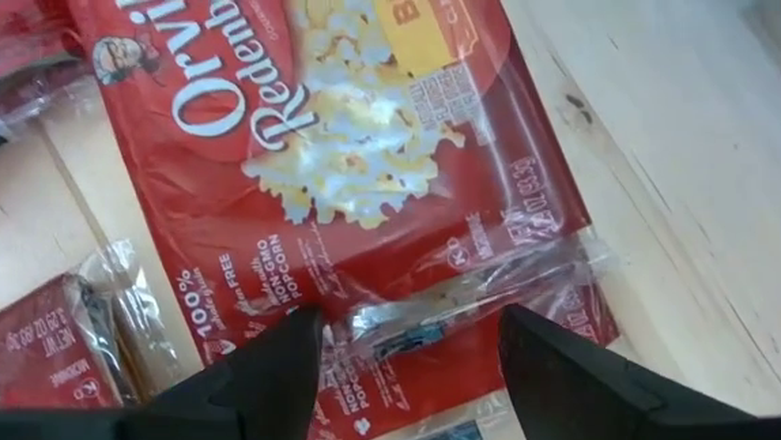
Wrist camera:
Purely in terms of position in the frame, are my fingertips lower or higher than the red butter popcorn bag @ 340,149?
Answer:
lower
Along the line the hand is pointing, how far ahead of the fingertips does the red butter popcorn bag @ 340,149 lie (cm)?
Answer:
0.5 cm
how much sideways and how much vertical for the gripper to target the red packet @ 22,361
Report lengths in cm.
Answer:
11.1 cm left and 1.9 cm down
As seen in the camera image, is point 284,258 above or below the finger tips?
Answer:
above
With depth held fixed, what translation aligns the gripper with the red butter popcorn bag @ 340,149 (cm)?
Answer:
1.7 cm left and 4.2 cm up
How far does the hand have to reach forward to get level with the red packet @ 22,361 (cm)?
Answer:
0.9 cm
